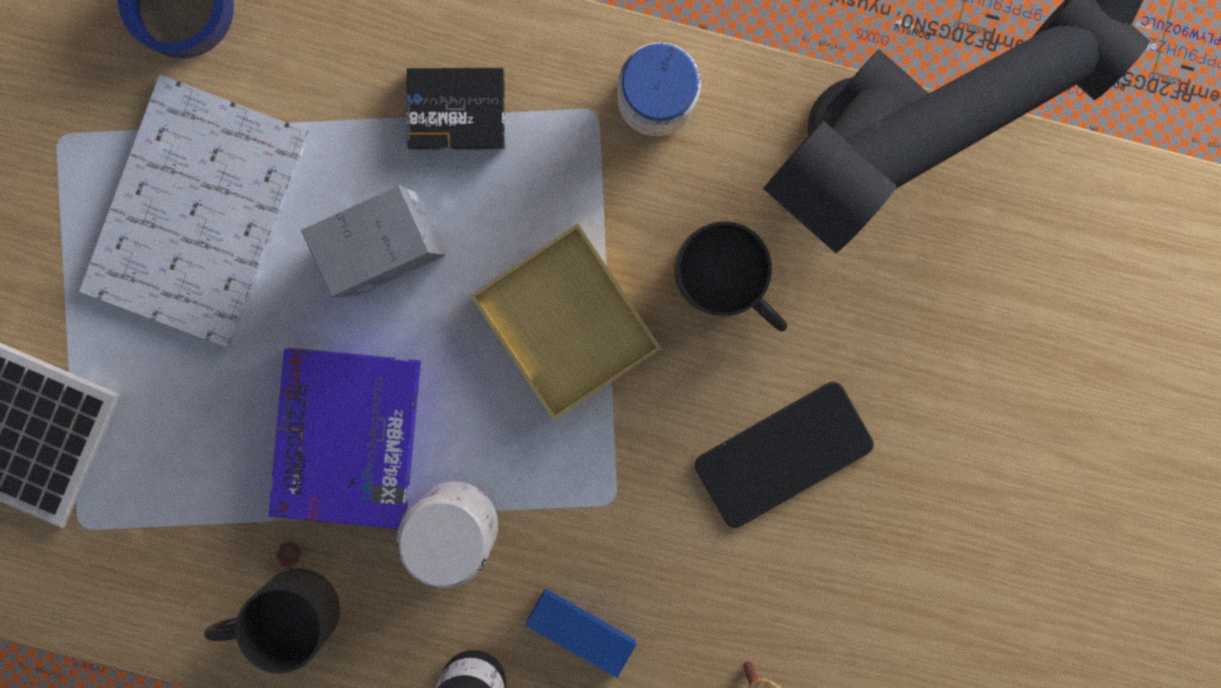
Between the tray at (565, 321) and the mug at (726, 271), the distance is 0.15 metres.
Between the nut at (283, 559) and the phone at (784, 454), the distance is 0.46 metres.
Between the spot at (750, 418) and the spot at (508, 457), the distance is 0.22 metres.
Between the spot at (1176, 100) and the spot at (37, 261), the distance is 1.38 metres.
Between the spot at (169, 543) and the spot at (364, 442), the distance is 0.21 metres.
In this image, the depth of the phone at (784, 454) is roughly 1.79 metres.
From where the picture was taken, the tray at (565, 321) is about 1.79 metres away.
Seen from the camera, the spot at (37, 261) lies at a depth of 1.79 metres.
